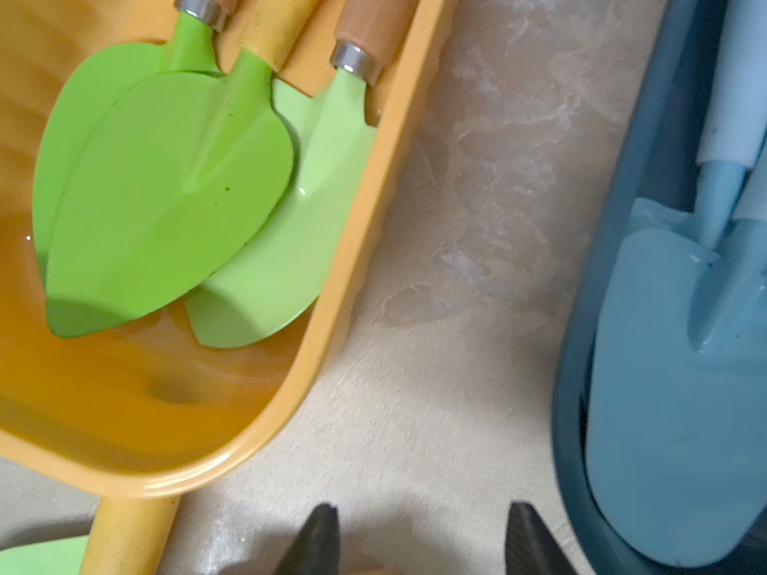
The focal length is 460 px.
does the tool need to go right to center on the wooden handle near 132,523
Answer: nope
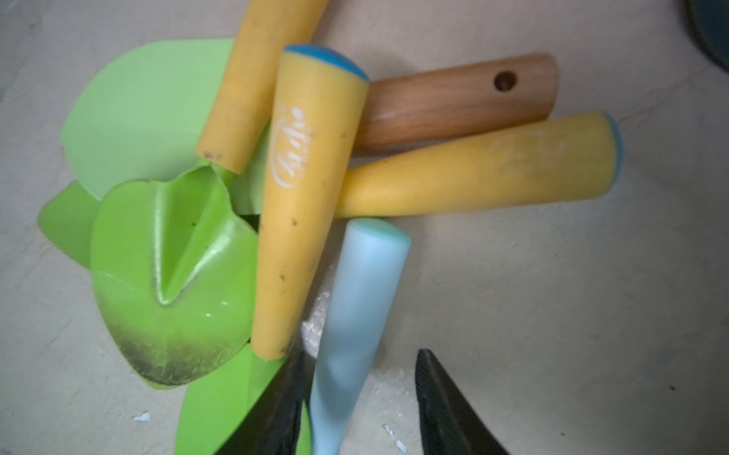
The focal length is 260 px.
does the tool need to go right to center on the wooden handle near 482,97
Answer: yep
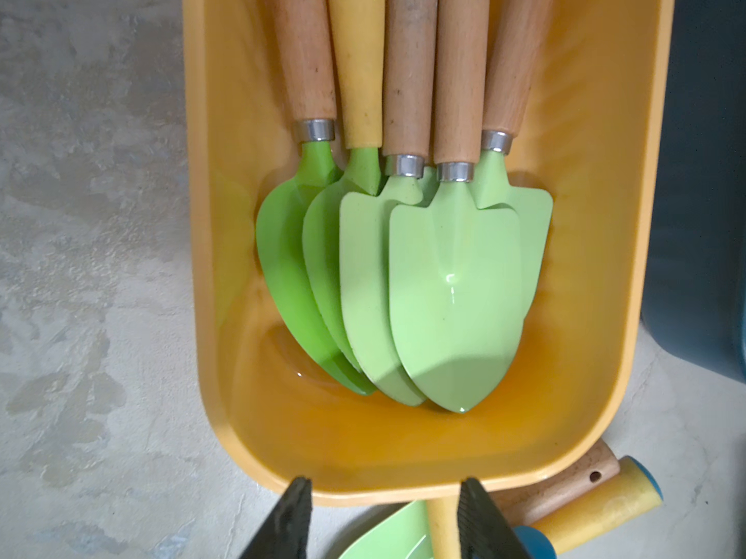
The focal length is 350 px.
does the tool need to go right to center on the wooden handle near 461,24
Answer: yep
